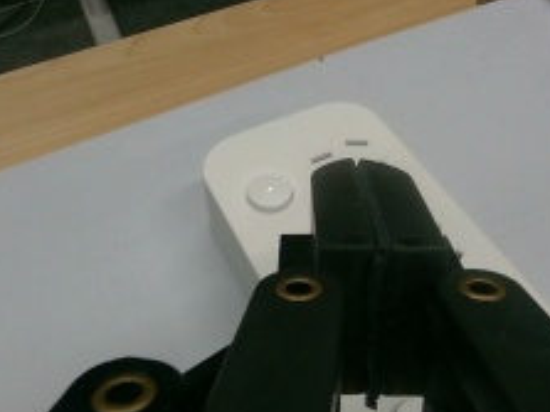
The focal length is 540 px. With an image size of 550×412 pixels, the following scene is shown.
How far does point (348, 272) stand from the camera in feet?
0.27

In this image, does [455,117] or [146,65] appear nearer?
[455,117]

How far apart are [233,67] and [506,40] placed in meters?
0.15

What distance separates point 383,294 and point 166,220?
146 mm

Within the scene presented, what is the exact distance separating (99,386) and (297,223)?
0.11 m

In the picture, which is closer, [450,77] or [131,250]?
[131,250]

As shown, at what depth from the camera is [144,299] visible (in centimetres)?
19.2

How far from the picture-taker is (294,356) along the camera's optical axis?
0.206 feet

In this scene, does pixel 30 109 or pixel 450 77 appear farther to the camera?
pixel 30 109

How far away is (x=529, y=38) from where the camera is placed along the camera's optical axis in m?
0.28

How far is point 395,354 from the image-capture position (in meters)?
0.08

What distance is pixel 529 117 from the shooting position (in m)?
0.24

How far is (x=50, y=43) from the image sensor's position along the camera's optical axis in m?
1.57

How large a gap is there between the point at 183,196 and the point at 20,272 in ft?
0.22

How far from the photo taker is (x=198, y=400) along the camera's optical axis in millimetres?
67

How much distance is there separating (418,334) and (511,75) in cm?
22.1

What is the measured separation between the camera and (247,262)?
16.8 cm

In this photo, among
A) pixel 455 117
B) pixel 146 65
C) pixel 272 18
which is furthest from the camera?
pixel 272 18

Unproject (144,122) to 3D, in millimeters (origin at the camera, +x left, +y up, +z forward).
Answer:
(59, 38, 252)

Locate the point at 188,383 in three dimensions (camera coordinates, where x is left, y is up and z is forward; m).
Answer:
(0.011, -0.023, 0.070)

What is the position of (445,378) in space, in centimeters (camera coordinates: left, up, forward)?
(-2.5, -2.5, 7.4)

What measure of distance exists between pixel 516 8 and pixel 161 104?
0.675 feet

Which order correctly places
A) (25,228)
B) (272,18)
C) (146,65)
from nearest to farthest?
(25,228) → (146,65) → (272,18)
